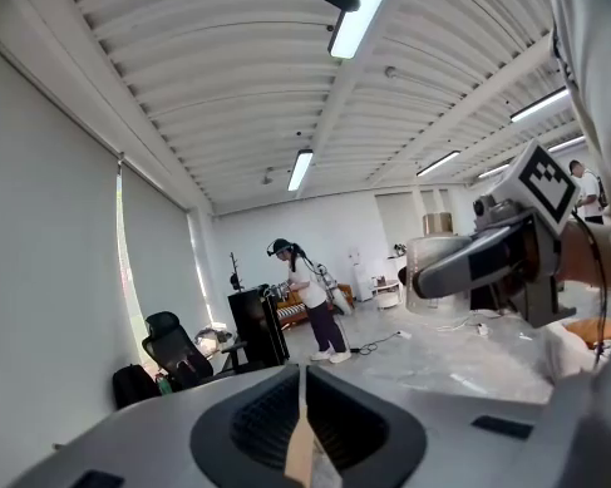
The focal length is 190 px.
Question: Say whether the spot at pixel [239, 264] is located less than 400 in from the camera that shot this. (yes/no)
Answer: yes

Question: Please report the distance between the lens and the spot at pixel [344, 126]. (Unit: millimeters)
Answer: Looks like 2595 mm.

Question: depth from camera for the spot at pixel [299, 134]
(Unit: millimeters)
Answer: It's 2603 mm away.

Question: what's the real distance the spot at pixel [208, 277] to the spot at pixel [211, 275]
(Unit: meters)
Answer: Around 0.062 m.

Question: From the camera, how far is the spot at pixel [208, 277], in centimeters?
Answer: 302.8 cm from the camera.

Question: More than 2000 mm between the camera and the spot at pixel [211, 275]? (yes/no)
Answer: yes

